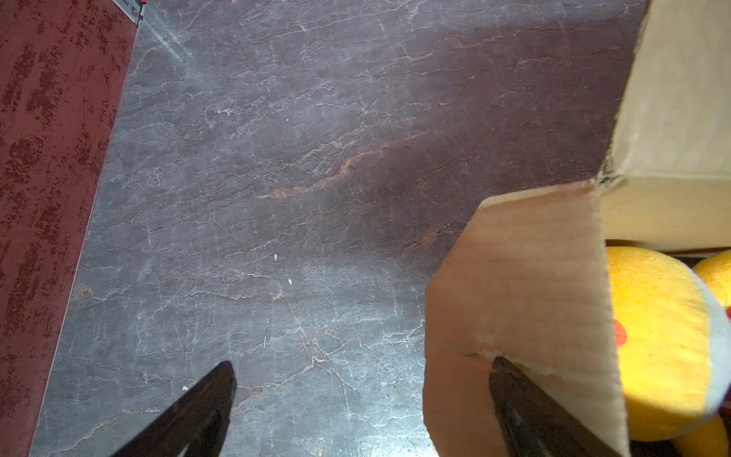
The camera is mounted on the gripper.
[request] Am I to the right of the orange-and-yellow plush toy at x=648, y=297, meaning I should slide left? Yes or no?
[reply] no
